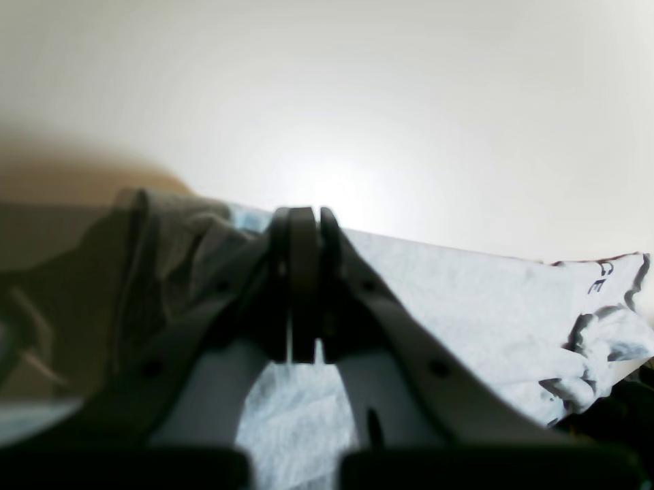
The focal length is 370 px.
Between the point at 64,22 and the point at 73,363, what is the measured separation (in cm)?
10.0

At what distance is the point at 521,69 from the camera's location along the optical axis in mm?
219

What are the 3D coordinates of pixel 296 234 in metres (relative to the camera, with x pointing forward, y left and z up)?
(0.102, 0.009, 0.003)

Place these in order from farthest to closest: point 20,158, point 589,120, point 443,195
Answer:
point 589,120, point 443,195, point 20,158

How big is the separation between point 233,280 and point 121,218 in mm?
52

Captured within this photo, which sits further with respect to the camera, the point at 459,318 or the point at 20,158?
the point at 459,318

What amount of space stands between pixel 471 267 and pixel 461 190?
5.3 centimetres

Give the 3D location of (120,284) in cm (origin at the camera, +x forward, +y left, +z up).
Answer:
(11.6, 6.8, -1.3)

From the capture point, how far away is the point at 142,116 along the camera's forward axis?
0.353 ft

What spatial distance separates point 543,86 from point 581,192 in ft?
0.375

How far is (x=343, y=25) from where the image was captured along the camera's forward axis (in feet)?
0.462

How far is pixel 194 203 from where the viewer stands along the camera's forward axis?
122mm

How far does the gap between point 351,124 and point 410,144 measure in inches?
1.51

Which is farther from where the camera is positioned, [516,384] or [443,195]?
[516,384]

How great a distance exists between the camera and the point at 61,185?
10.0 cm

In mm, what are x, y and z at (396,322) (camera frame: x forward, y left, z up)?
(75, -14, -16)

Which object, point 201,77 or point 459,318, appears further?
point 459,318

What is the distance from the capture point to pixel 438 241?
0.701 ft

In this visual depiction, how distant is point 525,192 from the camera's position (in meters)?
0.257

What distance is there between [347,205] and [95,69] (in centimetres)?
10.4

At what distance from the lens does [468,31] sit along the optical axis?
0.598 ft

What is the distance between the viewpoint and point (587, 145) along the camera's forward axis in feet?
0.973

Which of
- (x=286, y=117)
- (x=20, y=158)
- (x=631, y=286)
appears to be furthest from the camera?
(x=631, y=286)
